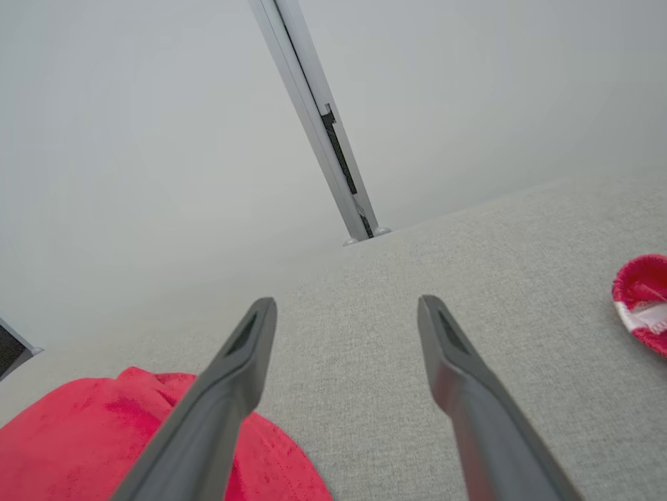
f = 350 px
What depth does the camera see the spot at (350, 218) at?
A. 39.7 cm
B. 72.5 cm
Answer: B
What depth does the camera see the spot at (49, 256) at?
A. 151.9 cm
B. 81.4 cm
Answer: B
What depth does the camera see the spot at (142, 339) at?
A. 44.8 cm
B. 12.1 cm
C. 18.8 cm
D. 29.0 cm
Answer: A
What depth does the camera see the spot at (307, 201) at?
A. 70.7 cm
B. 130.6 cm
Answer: A
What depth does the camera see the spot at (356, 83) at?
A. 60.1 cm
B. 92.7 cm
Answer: A
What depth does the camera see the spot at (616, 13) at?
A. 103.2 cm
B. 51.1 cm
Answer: B
